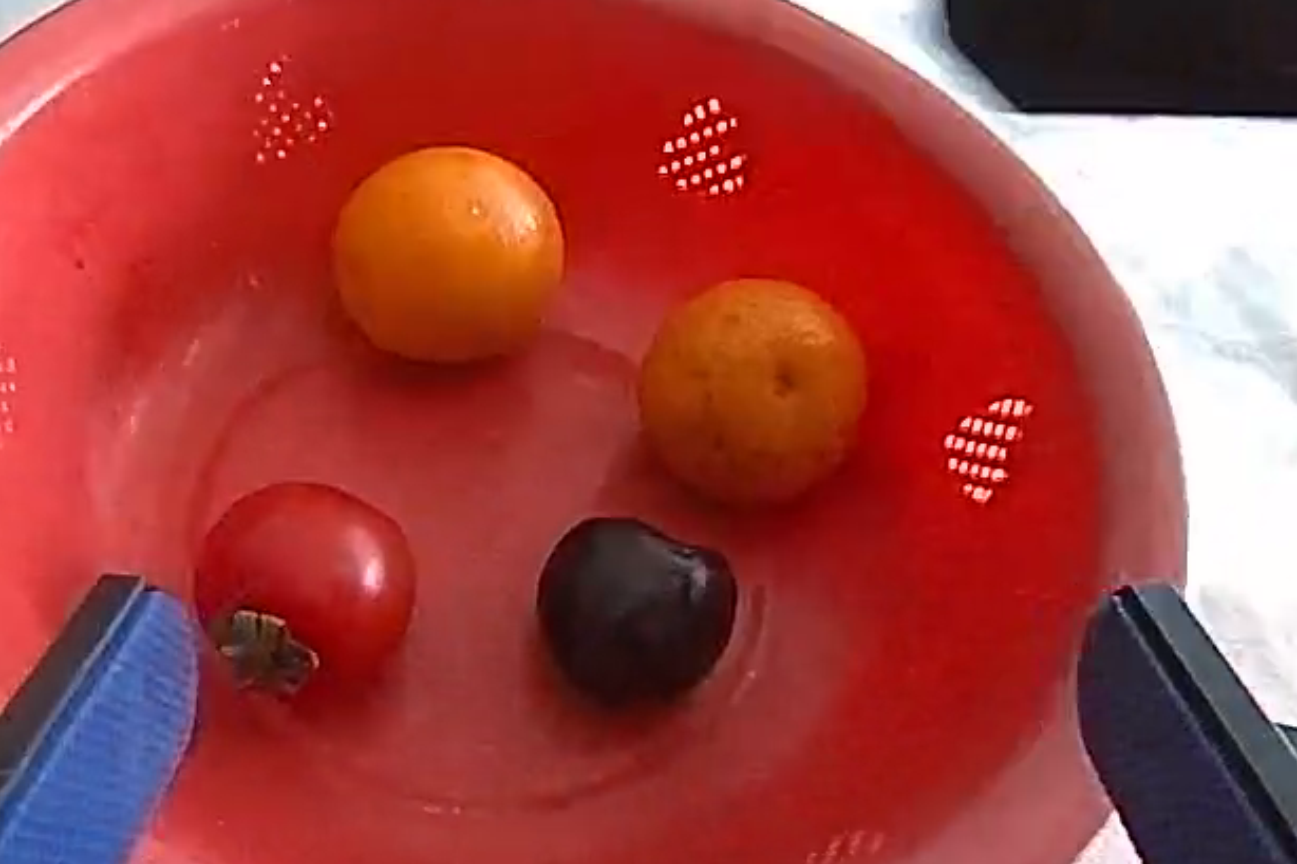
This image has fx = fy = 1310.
To get to the spot where the tomato at <309, 588> is, the dark plum at <636, 609> should go, by the camera's axes, 1.8 inches to the left, 0.2 inches up and 0.6 inches back.
Since the red perforated basin at <41, 419> won't move, the tomato at <309, 588> must go to the left in the image to meet it.
The way the tomato at <309, 588> must go, vertically in the frame, to land at the red perforated basin at <41, 419> is up.
